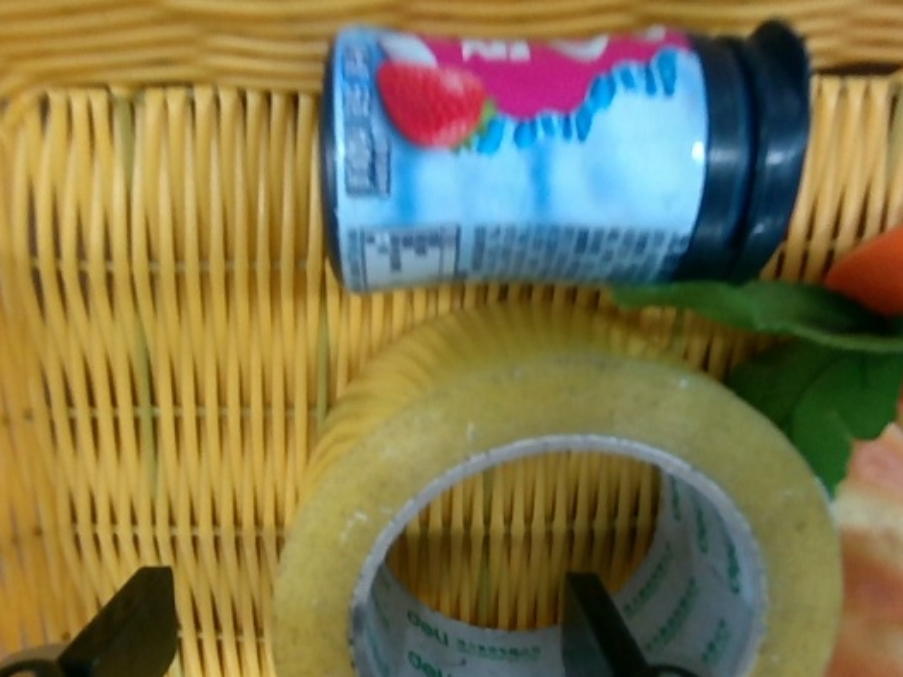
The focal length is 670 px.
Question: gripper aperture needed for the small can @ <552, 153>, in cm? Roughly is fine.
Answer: 4

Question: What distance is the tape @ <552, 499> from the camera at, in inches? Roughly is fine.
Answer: 7

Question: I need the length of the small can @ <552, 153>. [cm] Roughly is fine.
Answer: 8

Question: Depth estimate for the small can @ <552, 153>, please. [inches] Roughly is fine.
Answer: 4

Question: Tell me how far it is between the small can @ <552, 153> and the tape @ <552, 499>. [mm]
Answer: 102

